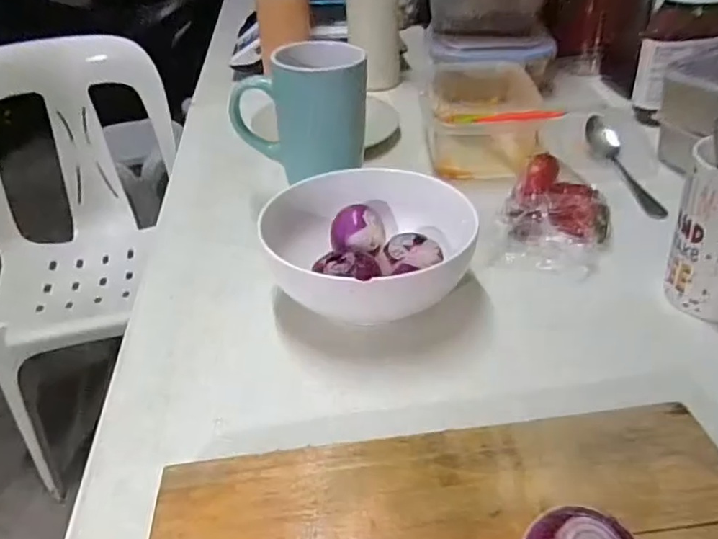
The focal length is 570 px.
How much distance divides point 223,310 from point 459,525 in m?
0.278

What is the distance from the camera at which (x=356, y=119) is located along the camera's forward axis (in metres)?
0.552

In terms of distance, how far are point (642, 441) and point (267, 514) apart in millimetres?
219

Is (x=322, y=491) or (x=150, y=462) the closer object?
(x=322, y=491)

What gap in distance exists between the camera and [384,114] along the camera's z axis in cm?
76.0

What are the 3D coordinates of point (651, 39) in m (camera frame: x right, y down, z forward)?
(0.351, -0.276, 0.691)

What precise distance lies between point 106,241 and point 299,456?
3.207 feet

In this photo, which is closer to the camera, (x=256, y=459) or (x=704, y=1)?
(x=256, y=459)

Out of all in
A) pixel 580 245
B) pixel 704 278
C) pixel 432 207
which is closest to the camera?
pixel 704 278

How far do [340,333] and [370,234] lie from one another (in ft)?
0.293

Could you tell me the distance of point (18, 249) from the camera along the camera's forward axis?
107.9 cm

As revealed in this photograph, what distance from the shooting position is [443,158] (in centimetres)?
69.9

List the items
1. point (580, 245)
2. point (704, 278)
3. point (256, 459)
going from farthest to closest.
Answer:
point (580, 245)
point (704, 278)
point (256, 459)

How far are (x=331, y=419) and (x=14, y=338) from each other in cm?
79.7

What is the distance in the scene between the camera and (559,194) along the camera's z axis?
20.70 inches

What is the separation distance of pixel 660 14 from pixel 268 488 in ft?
2.258

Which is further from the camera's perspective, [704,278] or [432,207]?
[432,207]

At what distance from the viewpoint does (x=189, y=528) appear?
0.300m

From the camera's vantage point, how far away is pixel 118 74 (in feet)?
3.686

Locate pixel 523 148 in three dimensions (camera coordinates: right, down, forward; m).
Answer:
(0.200, -0.148, 0.697)

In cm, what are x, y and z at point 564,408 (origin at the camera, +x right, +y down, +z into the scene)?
(14.4, 9.8, 39.5)

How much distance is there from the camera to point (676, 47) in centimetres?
67.1

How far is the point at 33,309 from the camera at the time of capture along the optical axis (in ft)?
3.367
